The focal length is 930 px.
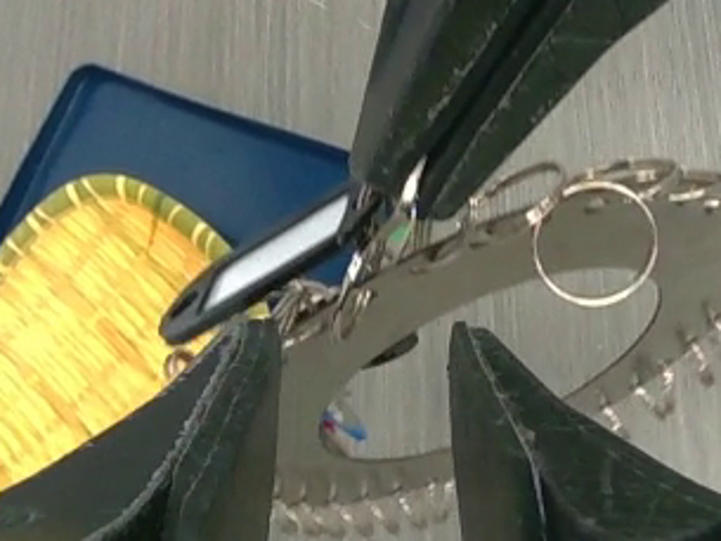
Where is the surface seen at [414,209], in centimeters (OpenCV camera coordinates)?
(0.8, -0.9, 13.5)

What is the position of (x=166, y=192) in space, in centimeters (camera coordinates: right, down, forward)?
(-10.8, -4.4, 51.9)

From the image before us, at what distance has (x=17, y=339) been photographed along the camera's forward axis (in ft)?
1.635

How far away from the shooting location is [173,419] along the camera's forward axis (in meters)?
0.101

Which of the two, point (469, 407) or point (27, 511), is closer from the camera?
point (27, 511)

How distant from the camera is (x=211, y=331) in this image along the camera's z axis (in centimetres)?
15.7

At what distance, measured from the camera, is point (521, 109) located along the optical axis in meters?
0.117

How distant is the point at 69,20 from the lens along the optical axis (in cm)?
57.2

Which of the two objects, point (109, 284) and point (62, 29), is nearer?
point (109, 284)

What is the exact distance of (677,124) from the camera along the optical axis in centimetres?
45.0

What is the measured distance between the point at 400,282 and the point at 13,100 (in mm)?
478

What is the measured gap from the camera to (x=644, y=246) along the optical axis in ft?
0.608

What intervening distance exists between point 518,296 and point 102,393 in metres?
0.221

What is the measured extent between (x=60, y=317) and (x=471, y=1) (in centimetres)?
43.4

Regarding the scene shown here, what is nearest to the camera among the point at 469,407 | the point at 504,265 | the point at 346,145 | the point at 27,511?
the point at 27,511

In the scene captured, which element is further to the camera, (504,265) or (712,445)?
(712,445)

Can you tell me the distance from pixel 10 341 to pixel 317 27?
240 millimetres

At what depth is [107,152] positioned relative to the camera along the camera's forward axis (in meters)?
0.538

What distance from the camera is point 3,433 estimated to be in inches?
19.24

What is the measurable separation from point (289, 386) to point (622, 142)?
0.330m

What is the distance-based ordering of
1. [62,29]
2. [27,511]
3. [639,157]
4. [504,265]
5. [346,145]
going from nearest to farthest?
[27,511] → [504,265] → [639,157] → [346,145] → [62,29]

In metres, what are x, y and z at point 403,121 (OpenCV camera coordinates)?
(0.006, -0.020, 0.122)
